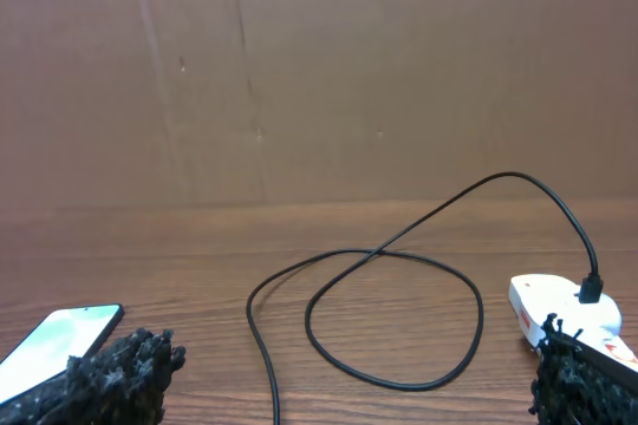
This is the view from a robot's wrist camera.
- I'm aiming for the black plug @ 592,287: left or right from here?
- Right.
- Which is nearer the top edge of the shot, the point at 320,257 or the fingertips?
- The point at 320,257.
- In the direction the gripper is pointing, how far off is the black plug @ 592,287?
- 17.0 centimetres.
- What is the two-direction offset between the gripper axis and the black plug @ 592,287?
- Right by 17.8 centimetres and down by 10.3 centimetres.
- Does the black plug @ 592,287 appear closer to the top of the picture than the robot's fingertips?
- Yes.
